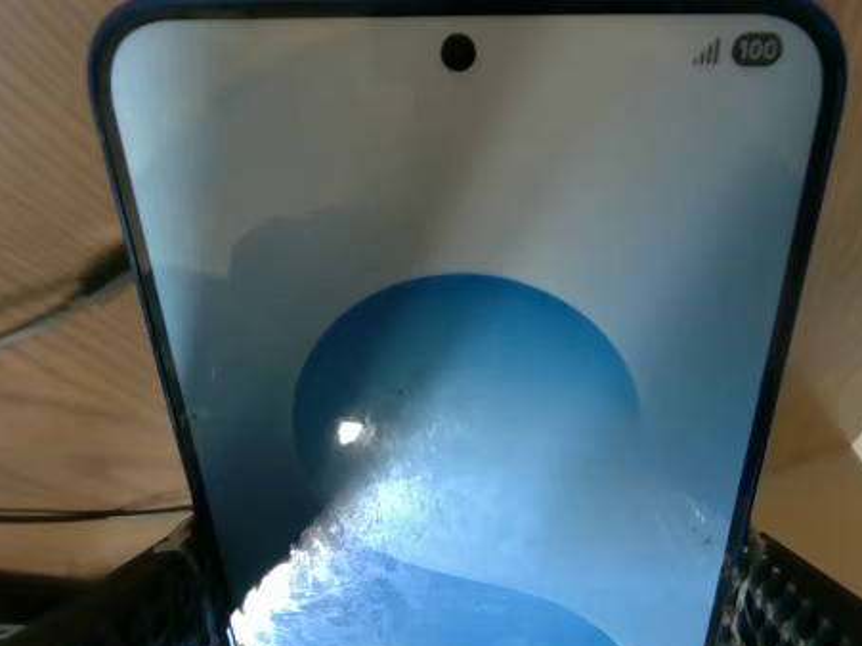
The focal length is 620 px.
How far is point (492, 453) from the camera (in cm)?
7.7
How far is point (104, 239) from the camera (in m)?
0.20
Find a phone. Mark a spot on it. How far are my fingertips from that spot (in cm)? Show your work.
Where the fingertips would meet: pixel (471, 564), depth ≈ 9.5 cm
Phone: pixel (469, 199), depth ≈ 6.5 cm
Forward = object depth - fingertip depth = 6.5 - 9.5 = -3.0 cm
Right of the fingertips ≈ 0.0 cm
Down from the fingertips ≈ -4.9 cm
Distance = sqrt(forward^2 + right^2 + down^2) = sqrt((-3.0)^2 + 0.0^2 + (-4.9)^2) = 5.7 cm
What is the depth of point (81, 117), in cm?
16.5
